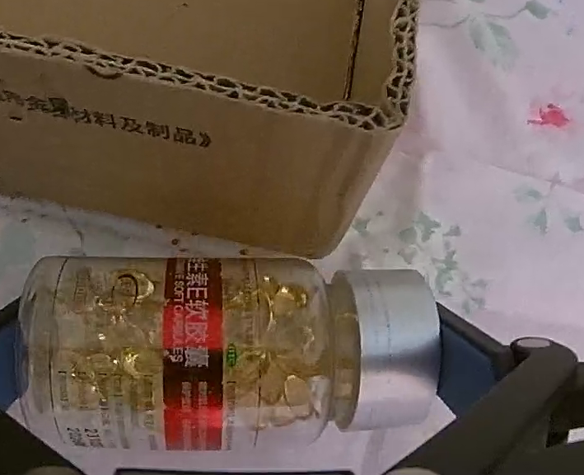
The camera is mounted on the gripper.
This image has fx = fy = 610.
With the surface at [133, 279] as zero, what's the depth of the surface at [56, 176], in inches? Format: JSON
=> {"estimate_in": 1.1}
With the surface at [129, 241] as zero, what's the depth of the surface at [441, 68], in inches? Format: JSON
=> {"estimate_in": 1.6}
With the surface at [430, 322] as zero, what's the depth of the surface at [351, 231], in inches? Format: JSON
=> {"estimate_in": 2.5}
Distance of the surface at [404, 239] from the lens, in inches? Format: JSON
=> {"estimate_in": 7.4}
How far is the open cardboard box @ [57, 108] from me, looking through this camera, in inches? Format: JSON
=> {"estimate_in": 4.6}
